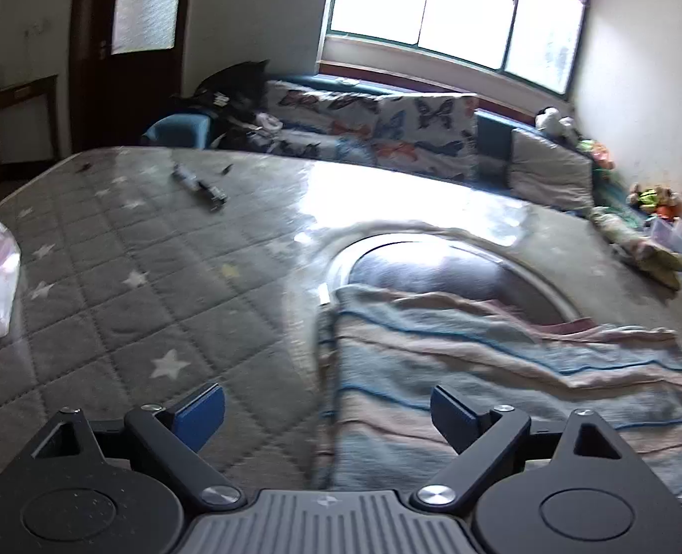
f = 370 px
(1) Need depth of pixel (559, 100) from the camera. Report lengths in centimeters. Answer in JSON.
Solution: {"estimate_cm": 238.3}
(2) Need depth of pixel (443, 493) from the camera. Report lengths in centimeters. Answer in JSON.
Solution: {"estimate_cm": 6.0}
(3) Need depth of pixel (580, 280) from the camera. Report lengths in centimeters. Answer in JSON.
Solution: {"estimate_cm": 40.5}
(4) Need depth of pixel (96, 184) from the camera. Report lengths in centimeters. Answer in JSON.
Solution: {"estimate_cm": 40.9}
